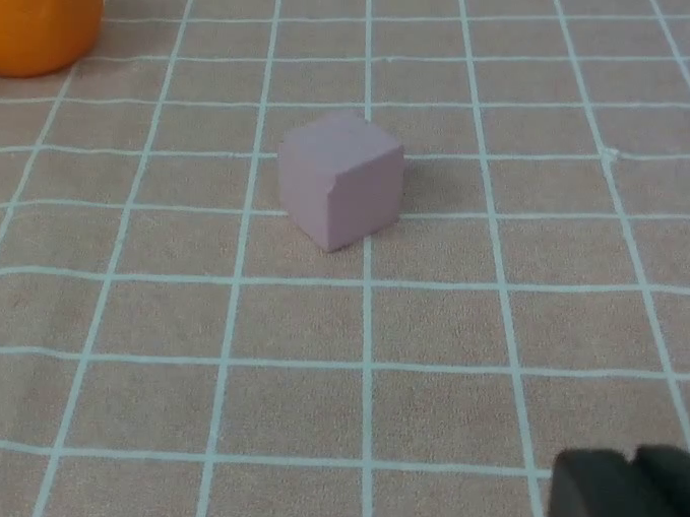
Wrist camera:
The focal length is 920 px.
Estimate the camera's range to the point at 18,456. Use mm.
279 millimetres.
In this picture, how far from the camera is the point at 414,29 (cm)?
48.4 centimetres.
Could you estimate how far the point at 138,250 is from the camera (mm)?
353 millimetres.
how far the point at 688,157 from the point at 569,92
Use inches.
2.5 inches.
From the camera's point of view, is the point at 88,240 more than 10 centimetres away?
Yes.
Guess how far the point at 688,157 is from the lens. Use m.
0.403 metres.
